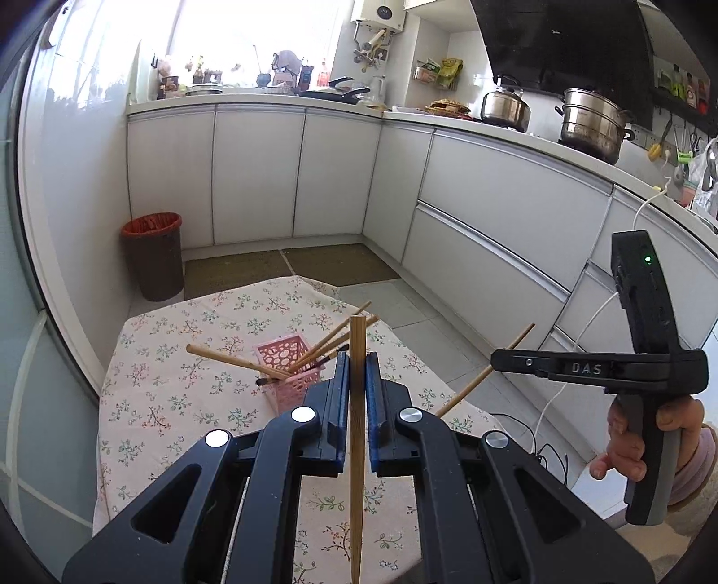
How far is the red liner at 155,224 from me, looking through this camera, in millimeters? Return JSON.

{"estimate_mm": 903}

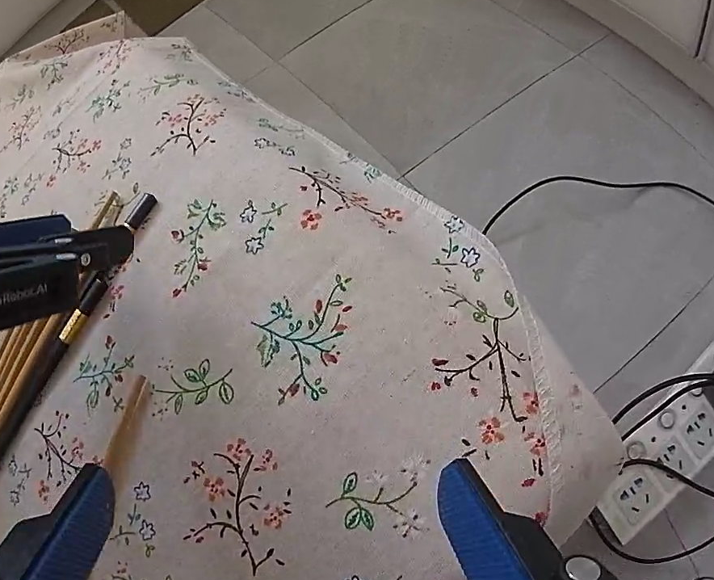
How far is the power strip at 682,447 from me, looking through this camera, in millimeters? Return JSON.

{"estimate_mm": 343}

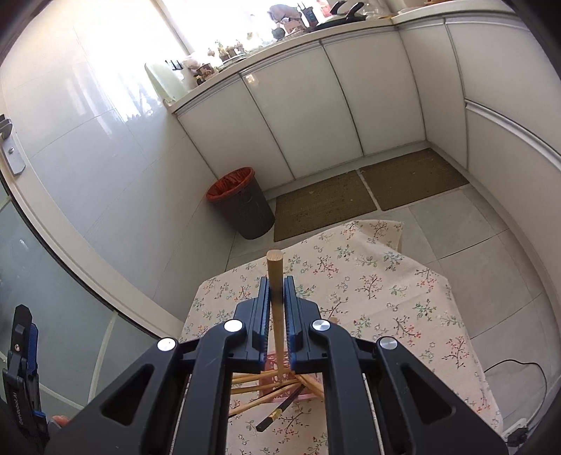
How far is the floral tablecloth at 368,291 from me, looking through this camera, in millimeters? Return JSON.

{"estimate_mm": 376}

